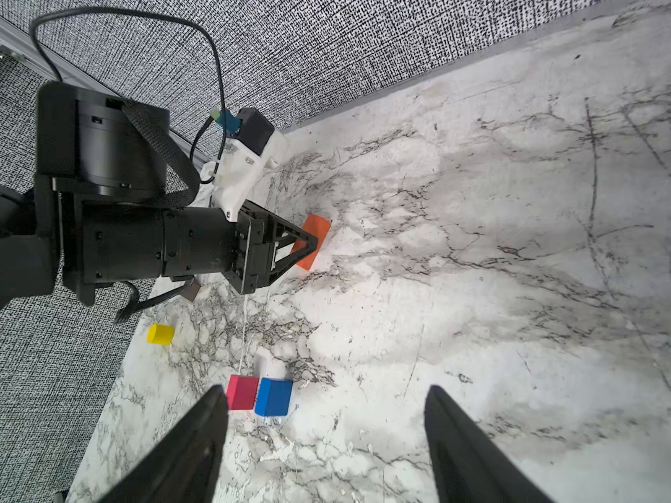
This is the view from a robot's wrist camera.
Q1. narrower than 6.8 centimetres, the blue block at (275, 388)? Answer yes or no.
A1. Yes

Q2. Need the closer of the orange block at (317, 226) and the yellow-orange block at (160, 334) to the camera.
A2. The orange block

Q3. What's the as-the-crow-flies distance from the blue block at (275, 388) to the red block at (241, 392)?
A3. About 5.4 centimetres

